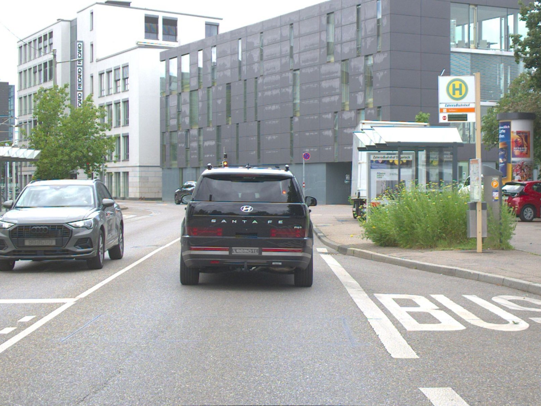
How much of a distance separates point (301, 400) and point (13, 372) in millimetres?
2481

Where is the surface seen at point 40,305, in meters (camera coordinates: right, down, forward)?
(-2.81, 1.24, 14.11)

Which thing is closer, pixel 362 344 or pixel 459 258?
pixel 362 344

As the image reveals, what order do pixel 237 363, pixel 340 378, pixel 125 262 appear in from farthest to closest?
pixel 125 262 → pixel 237 363 → pixel 340 378

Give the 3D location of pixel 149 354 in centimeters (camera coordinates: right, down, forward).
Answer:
(-105, 131, 1007)

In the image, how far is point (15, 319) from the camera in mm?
12696

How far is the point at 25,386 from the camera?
8483 millimetres

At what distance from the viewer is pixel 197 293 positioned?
51.2 feet

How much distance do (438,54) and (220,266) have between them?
56.2 metres

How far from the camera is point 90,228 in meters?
20.0

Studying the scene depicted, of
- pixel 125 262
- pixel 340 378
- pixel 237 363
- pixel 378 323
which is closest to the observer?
pixel 340 378

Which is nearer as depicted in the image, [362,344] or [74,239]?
[362,344]

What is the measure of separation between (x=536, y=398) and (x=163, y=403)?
2589 mm

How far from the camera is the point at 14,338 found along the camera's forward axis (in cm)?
1110

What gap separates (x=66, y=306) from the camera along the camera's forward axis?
45.7ft

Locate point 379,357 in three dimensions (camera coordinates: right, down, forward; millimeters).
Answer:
(942, 1323, 10037)

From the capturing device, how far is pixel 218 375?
892 centimetres

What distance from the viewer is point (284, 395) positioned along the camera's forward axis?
818 centimetres

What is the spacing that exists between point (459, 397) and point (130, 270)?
1207 cm

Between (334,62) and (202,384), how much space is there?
224 ft

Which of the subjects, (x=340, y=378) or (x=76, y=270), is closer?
(x=340, y=378)

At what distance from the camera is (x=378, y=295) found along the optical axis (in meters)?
15.6

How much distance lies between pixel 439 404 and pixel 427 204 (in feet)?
56.3
